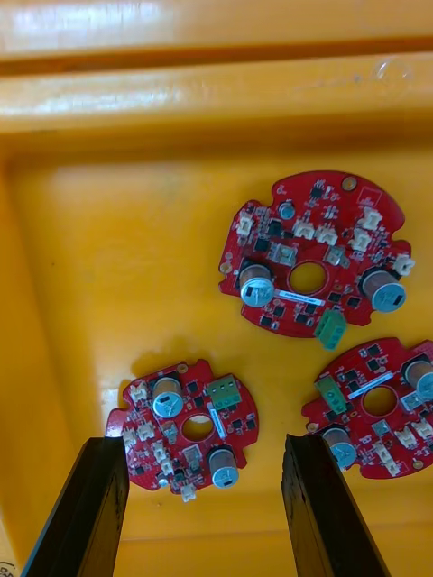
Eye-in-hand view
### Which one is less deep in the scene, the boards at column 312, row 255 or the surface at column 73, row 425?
boards at column 312, row 255

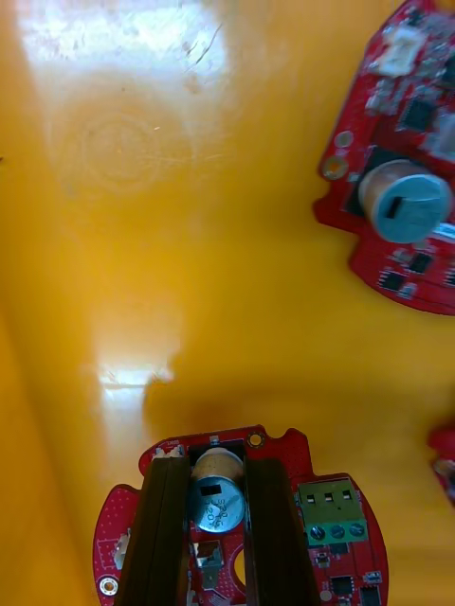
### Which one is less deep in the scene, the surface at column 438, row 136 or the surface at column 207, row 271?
surface at column 438, row 136

